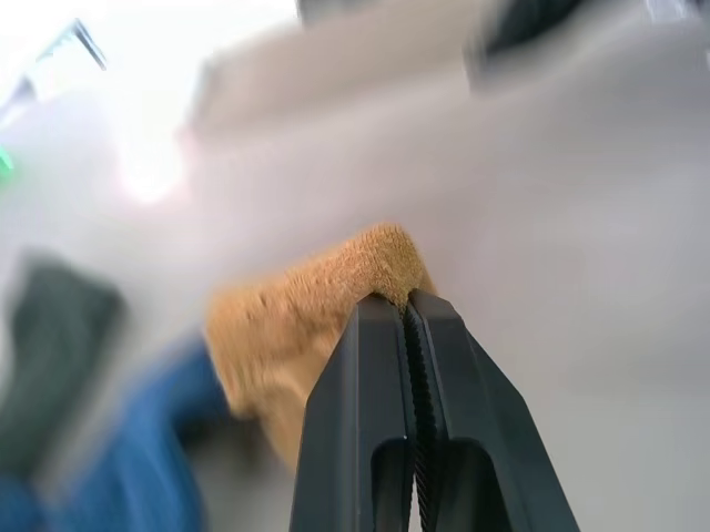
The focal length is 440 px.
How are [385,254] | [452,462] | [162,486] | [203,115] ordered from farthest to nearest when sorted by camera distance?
[203,115], [162,486], [385,254], [452,462]

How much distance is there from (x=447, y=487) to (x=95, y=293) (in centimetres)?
26.2

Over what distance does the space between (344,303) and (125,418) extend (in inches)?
4.45

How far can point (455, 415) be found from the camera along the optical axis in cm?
6.1

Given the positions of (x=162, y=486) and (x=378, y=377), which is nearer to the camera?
(x=378, y=377)

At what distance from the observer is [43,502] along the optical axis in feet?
0.622

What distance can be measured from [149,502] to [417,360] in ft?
0.421

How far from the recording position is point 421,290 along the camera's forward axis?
10.0 centimetres

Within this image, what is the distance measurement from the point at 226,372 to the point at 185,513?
5.9cm

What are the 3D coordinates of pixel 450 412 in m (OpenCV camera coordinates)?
(0.013, 0.020, 0.061)

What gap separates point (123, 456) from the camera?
0.519ft

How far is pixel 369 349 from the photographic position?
0.072m

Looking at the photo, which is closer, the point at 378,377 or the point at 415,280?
the point at 378,377

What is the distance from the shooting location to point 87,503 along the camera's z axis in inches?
6.42

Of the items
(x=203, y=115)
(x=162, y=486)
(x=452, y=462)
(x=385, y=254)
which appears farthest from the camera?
(x=203, y=115)

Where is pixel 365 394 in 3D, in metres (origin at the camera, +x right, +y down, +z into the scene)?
(0.002, 0.018, 0.064)

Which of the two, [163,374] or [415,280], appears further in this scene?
[163,374]

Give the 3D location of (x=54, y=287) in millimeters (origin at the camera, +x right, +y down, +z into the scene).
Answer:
(-178, 12, 258)

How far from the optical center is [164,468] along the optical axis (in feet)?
0.495

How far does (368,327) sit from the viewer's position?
0.078 metres

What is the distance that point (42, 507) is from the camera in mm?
187

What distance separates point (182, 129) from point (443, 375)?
360 mm

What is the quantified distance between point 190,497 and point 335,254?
0.104 metres
